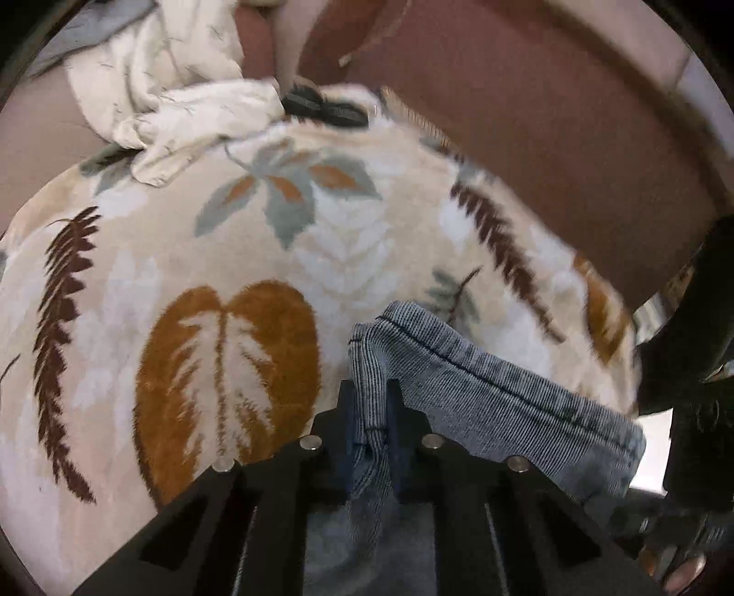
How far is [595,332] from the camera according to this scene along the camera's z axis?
0.231 metres

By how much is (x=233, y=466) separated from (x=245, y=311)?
0.106 meters

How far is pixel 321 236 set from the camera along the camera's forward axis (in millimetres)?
194

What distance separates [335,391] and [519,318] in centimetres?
17.0

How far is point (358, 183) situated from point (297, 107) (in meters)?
0.138

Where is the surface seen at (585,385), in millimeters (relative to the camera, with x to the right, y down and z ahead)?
(211, 67, 206)

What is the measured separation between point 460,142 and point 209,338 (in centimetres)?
39.3

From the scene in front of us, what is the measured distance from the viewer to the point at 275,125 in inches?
9.49

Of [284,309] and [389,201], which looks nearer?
[284,309]

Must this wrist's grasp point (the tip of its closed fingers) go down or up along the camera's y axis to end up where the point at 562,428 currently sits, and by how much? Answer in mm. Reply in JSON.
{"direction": "down", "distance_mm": 23}

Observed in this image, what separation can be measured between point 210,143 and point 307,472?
0.278 metres

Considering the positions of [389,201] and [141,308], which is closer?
[141,308]

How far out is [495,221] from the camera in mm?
269

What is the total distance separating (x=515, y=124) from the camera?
0.941 ft

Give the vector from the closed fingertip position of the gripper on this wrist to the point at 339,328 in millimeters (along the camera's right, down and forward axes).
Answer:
(-15, -27, 36)

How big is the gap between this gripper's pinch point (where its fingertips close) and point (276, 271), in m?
0.094

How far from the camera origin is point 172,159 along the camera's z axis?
0.178m

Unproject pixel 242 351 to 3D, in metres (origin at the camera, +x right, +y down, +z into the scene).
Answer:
(-0.067, 0.019, 0.143)

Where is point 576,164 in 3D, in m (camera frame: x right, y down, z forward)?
(0.280, -0.200, 0.256)

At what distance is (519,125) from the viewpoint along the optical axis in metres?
0.285

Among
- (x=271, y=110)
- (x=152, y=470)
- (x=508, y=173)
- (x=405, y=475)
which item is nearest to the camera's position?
(x=405, y=475)

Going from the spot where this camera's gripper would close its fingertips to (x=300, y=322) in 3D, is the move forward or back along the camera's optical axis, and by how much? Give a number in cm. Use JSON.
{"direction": "forward", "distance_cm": 3.1}

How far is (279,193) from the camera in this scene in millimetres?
202

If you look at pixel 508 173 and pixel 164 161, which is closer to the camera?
pixel 164 161

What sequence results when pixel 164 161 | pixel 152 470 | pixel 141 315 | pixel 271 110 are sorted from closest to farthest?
pixel 152 470 → pixel 141 315 → pixel 164 161 → pixel 271 110

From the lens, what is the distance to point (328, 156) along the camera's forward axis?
0.237m

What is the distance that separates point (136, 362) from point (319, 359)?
0.357 feet
